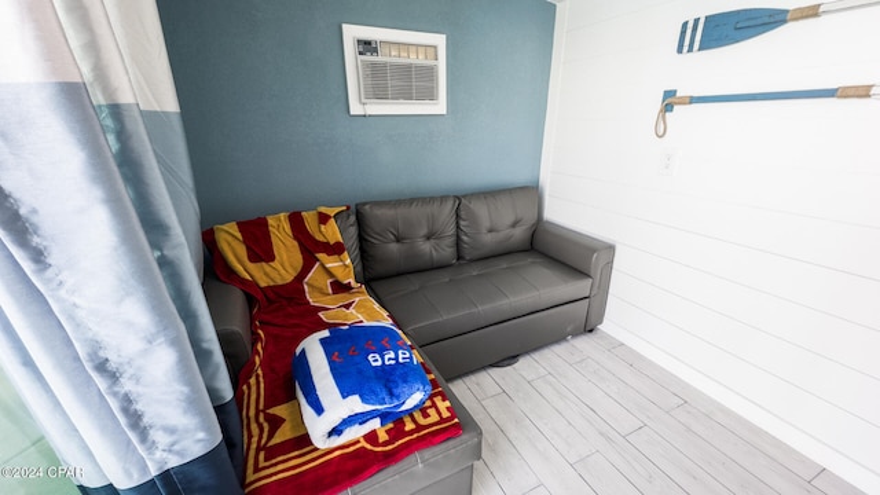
25 cm of clearance, enough for the sofa back cushion at column 406, row 235?
a: Yes b: No
b: No
The sofa back cushion at column 406, row 235 — depth?
a: 467 cm b: 240 cm
b: 240 cm
